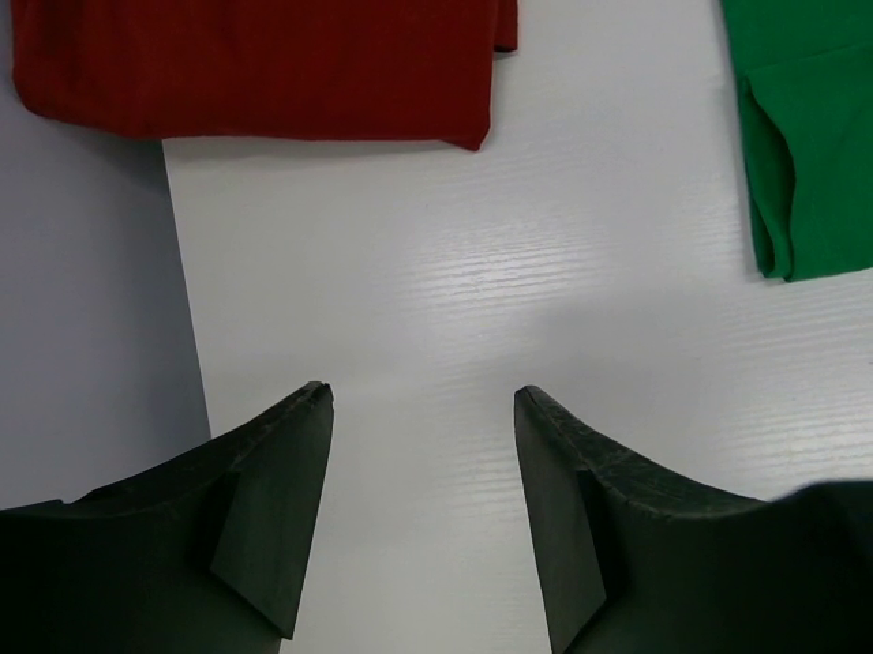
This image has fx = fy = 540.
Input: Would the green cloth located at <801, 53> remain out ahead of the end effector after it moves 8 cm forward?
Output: Yep
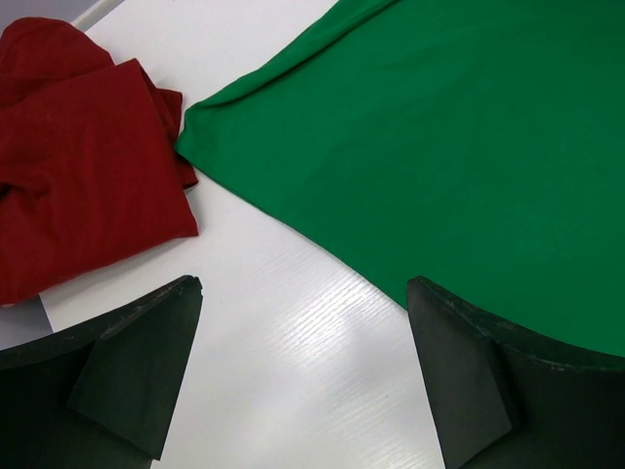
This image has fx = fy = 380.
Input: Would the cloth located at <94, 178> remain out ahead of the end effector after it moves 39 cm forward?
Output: Nope
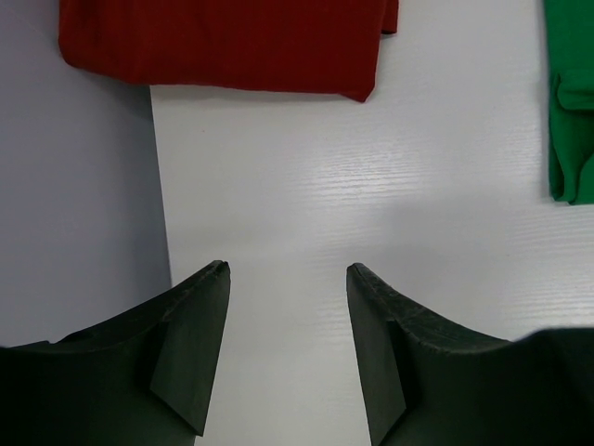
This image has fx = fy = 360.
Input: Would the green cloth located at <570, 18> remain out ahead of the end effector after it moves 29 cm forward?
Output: Nope
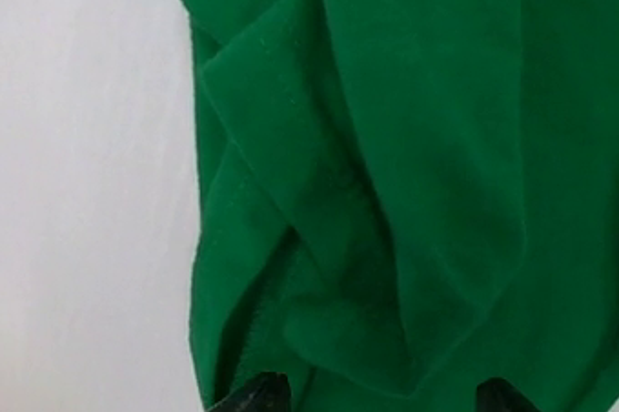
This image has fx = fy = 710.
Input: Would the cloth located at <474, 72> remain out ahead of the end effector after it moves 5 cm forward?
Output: Nope
